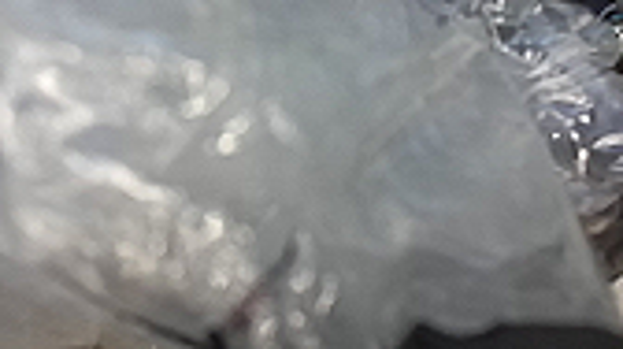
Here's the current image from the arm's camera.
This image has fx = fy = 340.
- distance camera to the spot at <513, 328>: 3.0 inches
